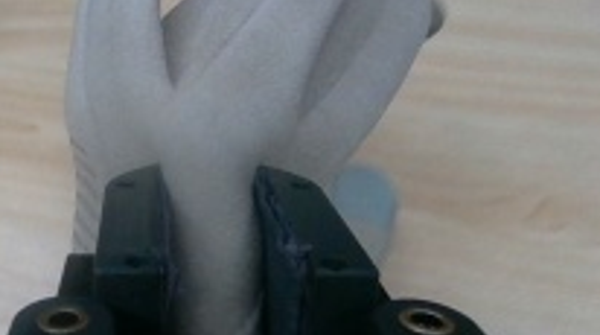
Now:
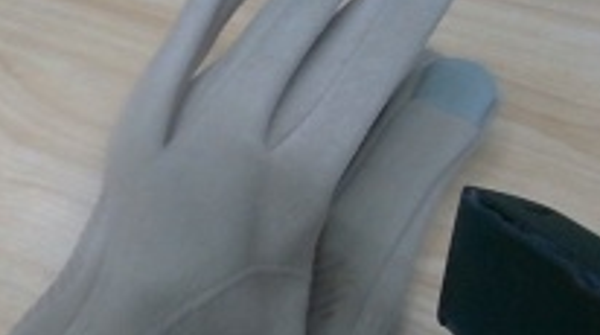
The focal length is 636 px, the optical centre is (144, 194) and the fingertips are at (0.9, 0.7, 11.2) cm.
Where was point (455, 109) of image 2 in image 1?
[366, 217]
